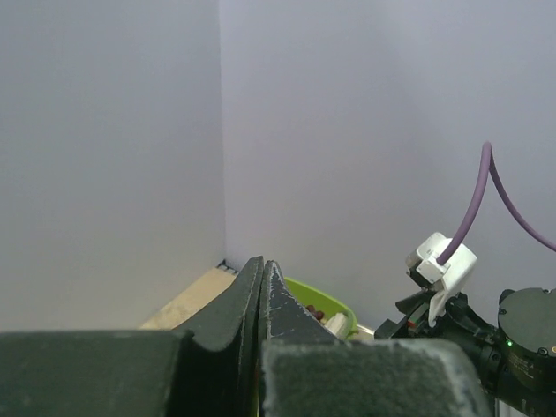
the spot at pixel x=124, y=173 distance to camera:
66 centimetres
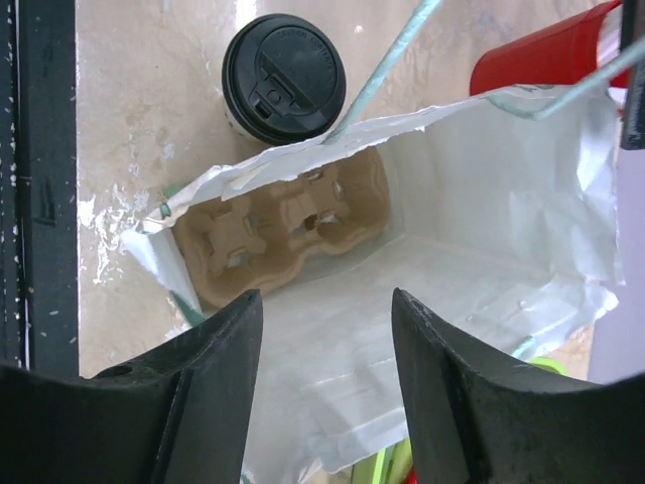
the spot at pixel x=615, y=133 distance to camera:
19 centimetres
